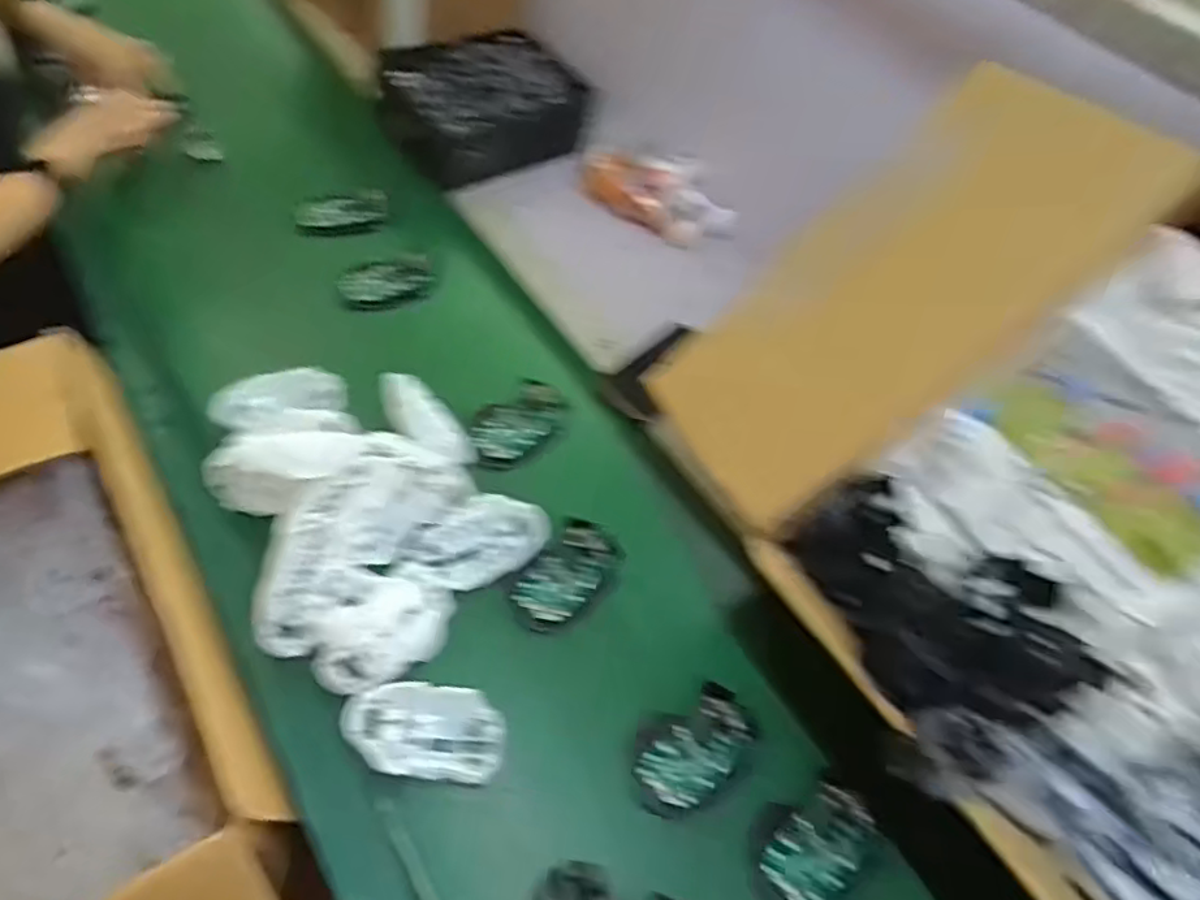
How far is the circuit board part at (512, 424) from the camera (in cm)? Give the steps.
Endpoints: (478, 462), (568, 403)
Physical size: about 10.9 cm
Size in the image = sqrt((568 - 478)^2 + (462 - 403)^2) = 108 px
Focal length: about 790 px
Distance from the camera = focal length * physical size / size in the image = 790 * 10.9 / 108 = 79.7 cm
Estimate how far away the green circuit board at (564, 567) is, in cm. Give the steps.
Endpoints: (606, 532), (525, 623)
Physical size: about 11.0 cm
Size in the image = sqrt((606 - 525)^2 + (623 - 532)^2) = 122 px
Distance from the camera = focal length * physical size / size in the image = 790 * 11.0 / 122 = 71.2 cm
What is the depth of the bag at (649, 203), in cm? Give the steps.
Endpoints: (587, 155), (731, 227)
Physical size: about 20.4 cm
Size in the image = sqrt((731 - 587)^2 + (227 - 155)^2) = 161 px
Distance from the camera = focal length * physical size / size in the image = 790 * 20.4 / 161 = 100.1 cm
